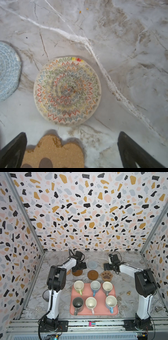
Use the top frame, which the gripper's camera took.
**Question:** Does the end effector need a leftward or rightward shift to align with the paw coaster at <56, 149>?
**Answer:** left

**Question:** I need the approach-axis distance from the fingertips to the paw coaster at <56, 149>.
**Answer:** 1.7 centimetres

